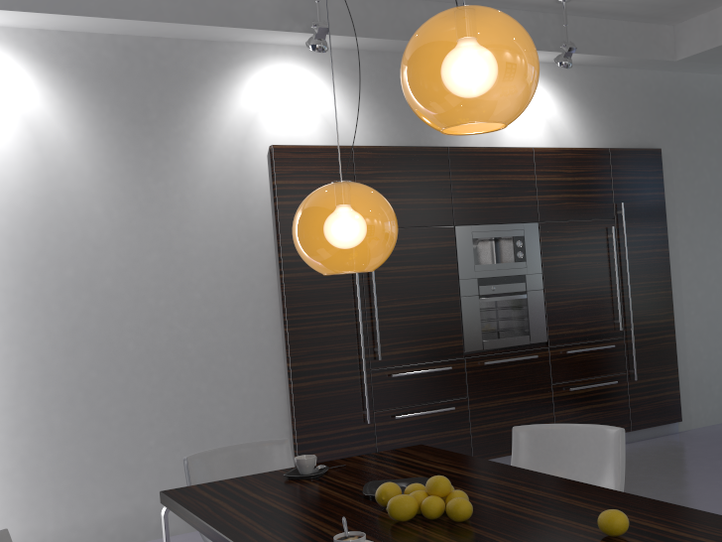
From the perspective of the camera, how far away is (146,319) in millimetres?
5651

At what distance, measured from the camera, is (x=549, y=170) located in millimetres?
7054

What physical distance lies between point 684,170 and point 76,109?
518 centimetres

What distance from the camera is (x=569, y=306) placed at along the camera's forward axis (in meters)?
7.07

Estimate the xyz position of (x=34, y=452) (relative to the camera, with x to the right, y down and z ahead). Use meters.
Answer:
(-1.94, 1.08, 5.32)

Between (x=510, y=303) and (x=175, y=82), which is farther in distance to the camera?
(x=510, y=303)

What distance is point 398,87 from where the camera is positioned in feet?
21.5

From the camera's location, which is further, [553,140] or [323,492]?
[553,140]

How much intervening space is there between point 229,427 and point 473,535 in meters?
3.71

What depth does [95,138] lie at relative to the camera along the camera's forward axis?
558 cm

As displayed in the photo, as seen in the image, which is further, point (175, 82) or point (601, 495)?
point (175, 82)

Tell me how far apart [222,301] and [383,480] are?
3048mm

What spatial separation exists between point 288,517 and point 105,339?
10.3 ft

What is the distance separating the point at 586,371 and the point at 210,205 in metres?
3.34

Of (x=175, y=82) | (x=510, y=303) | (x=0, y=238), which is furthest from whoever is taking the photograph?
(x=510, y=303)

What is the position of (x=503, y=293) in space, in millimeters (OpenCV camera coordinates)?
(1111, 174, 6814)

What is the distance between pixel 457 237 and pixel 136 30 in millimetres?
2672

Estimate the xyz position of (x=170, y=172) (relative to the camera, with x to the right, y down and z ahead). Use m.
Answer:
(-1.23, -0.64, 5.77)

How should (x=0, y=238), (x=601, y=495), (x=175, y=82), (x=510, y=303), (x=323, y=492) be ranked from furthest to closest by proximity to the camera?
(x=510, y=303) > (x=175, y=82) > (x=0, y=238) > (x=323, y=492) > (x=601, y=495)

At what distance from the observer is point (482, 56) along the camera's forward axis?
210 centimetres

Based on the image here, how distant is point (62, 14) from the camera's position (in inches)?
207

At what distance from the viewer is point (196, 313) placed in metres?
5.79

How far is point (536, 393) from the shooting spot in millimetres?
6873
